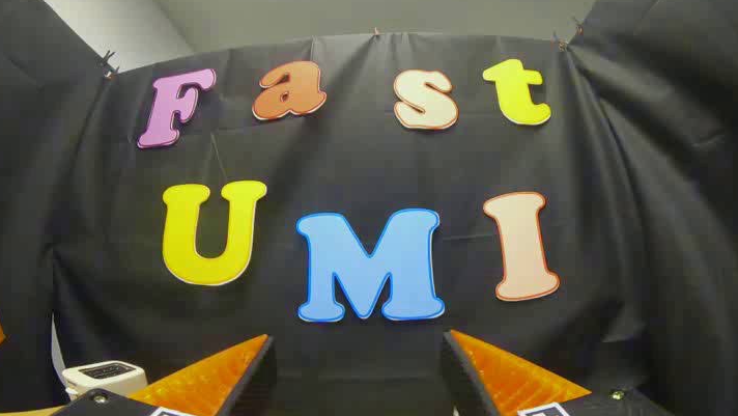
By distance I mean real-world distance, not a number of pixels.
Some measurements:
### Q: distance between the spot at (554, 237) and the spot at (437, 356)? A rough figure will do. Reply in plain English.
Looks like 44 centimetres.

### What depth would a depth sensor at the camera report for the spot at (465, 250)? A rough figure will do. Reply in plain English.
Roughly 78 centimetres from the viewpoint.

### Does the spot at (205, 29) sit beyond the 100 centimetres mark from the camera?
yes

